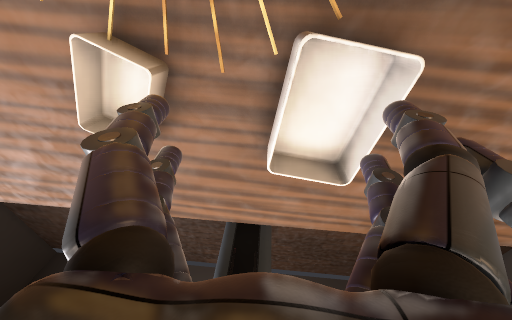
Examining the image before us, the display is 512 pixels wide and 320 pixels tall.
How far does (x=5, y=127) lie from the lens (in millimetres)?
342

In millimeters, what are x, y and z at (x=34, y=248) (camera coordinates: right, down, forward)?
(-2410, 963, 2048)

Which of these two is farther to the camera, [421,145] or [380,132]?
[380,132]

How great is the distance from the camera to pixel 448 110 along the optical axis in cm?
27.0

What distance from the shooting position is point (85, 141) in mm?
79

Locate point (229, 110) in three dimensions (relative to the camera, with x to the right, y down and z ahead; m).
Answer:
(-0.041, -0.077, 0.293)

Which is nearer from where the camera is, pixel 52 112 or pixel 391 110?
pixel 391 110

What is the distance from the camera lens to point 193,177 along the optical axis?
1.253ft

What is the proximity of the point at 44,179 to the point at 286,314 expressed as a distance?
61.5cm

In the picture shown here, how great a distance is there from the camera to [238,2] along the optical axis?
216 mm

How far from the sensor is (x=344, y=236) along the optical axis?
5.543 ft

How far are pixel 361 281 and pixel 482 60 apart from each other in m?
0.33

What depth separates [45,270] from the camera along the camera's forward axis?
211.9cm

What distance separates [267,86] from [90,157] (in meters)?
0.24

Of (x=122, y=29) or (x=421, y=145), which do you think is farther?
(x=122, y=29)

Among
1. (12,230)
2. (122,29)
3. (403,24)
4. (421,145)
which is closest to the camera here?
(421,145)

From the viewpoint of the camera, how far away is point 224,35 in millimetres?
236

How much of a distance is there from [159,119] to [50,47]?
0.28 m

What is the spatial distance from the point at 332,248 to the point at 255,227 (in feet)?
4.15

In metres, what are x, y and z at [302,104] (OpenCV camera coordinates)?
(0.068, -0.081, 0.275)

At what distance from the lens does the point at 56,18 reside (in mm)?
238

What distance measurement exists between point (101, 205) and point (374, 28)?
0.982ft

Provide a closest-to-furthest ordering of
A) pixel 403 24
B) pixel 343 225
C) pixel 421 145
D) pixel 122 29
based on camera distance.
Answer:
pixel 421 145
pixel 403 24
pixel 122 29
pixel 343 225
